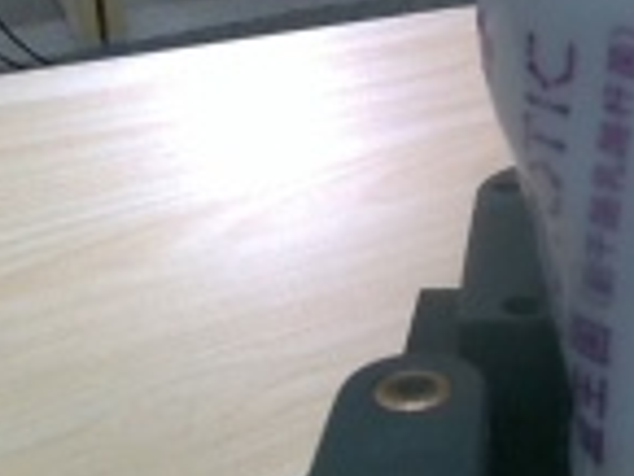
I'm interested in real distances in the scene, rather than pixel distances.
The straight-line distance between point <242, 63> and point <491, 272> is 32.4 cm.
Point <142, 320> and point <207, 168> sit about 7.2 cm from each other.
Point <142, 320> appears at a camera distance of 29.9 cm.
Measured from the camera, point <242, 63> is 39.9 cm away.
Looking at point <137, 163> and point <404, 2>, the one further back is point <404, 2>.
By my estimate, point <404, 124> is 37.3 cm from the camera.
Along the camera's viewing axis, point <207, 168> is 35.0 cm out.
